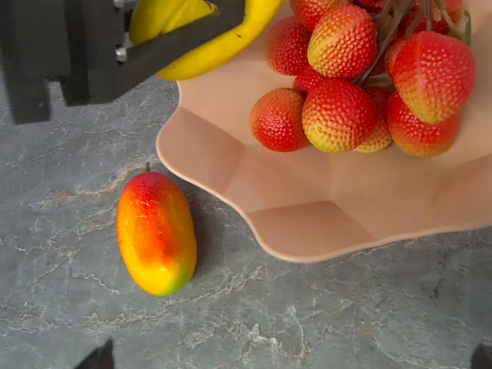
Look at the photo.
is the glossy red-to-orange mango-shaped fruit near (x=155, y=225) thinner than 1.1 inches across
Nope
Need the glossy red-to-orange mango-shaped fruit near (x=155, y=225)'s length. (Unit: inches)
2.9 inches
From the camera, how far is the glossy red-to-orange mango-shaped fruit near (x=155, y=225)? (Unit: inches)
9.9 inches
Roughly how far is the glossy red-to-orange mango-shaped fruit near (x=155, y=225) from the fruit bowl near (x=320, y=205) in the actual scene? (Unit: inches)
4.1 inches
